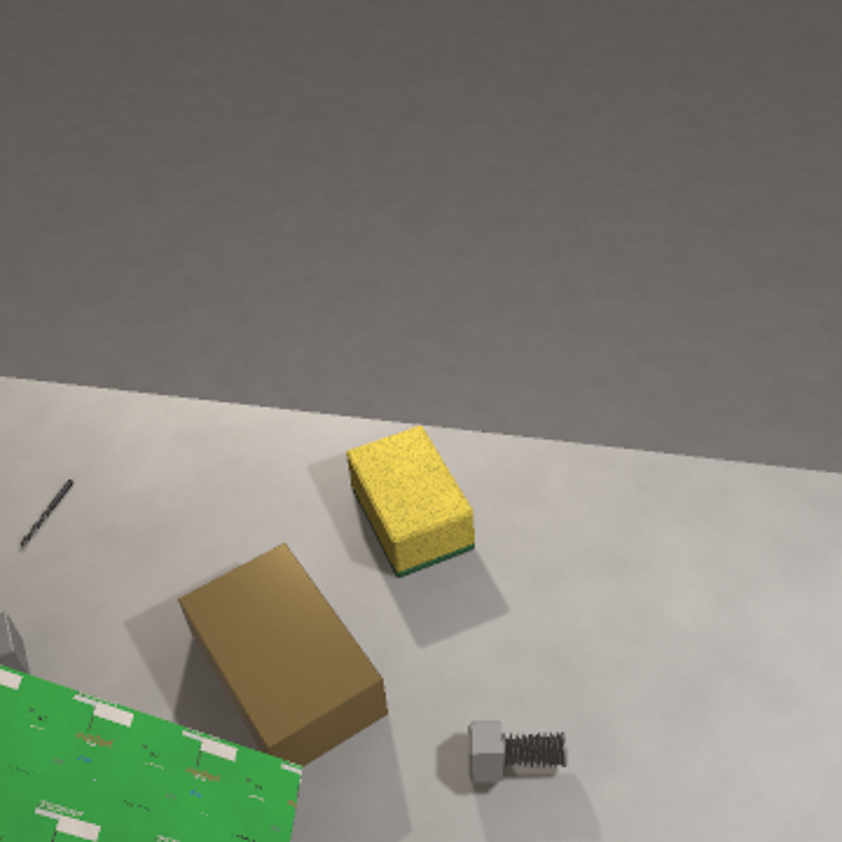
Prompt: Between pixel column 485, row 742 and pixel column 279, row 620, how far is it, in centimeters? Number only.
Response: 14.1

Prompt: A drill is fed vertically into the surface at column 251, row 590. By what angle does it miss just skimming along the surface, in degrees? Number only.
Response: 90

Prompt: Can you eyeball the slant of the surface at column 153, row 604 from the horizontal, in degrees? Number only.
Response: 0

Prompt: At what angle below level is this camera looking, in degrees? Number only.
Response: 46

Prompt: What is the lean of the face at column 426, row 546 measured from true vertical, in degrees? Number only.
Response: 0

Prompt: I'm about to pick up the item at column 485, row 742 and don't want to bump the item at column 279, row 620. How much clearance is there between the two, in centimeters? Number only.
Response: 5.0

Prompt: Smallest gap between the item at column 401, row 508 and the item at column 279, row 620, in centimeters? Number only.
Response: 5.7

